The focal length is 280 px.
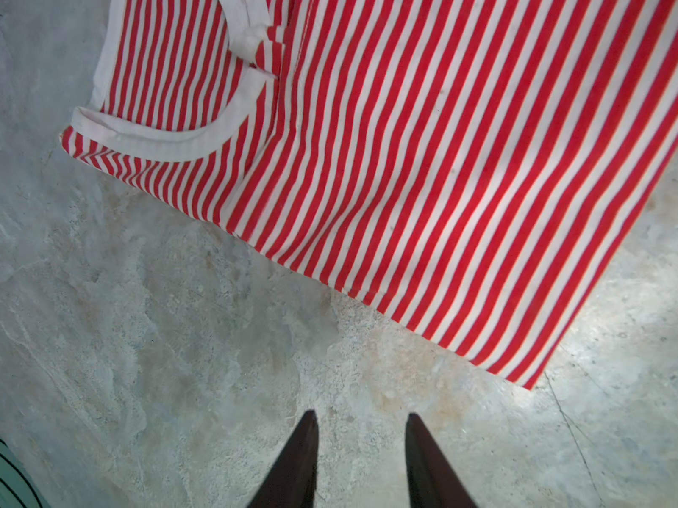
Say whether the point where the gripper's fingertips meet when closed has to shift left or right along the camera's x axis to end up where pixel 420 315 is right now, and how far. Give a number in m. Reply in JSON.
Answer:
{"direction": "right", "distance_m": 0.043}

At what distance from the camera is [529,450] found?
0.154 metres

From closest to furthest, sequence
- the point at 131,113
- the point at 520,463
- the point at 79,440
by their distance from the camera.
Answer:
the point at 520,463 < the point at 131,113 < the point at 79,440

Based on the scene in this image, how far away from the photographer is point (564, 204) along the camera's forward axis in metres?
0.138

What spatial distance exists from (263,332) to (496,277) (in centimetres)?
15.7

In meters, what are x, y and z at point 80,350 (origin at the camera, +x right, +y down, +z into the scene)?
(-0.236, 0.083, 0.279)

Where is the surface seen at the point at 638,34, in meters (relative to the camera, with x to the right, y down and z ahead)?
(0.136, -0.093, 0.121)

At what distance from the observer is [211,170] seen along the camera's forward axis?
8.10 inches

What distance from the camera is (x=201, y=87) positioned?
205 millimetres

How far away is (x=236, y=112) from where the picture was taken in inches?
7.76

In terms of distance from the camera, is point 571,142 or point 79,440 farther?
point 79,440

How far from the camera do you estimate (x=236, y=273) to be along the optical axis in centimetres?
21.1

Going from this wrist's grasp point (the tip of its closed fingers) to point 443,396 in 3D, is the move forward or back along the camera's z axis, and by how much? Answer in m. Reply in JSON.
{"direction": "forward", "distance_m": 0.075}

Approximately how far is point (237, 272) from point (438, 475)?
179 mm

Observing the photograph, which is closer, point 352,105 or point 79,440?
point 352,105

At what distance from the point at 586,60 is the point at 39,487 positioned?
22.89 inches

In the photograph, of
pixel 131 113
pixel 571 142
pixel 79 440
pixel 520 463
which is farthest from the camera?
pixel 79 440

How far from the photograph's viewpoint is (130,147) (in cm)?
22.6

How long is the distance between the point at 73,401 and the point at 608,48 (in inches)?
18.49

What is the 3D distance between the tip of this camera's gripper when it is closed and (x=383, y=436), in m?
0.112

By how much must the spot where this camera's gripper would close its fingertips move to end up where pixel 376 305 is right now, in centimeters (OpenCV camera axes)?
(1.7, -2.2, 8.4)

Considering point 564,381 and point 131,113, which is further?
point 131,113

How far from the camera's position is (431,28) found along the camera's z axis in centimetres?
15.1

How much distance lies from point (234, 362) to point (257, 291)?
0.187 ft

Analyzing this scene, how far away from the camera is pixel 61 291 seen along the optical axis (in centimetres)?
27.9

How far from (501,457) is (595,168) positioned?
0.157 meters

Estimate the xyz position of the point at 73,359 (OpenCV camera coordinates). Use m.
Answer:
(-0.247, 0.092, 0.284)
